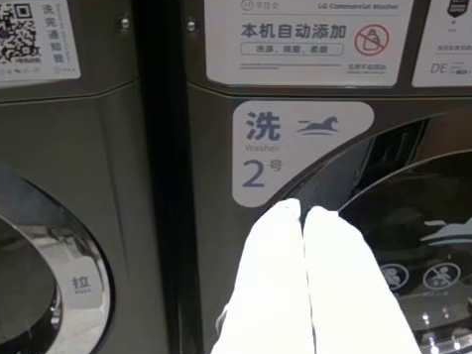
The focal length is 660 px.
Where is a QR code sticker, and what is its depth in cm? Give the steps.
Location: (1, 32)
Endpoints: (0, 3), (2, 64)
Size in the image = sqrt((2 - 0)^2 + (64 - 3)^2) = 61 px
Physical size: about 5.6 cm
Distance from the camera = focal length * physical size / size in the image = 660 * 5.6 / 61 = 60.6 cm
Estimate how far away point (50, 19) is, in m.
0.602
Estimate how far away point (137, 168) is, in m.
0.774
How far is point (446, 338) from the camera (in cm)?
105.4
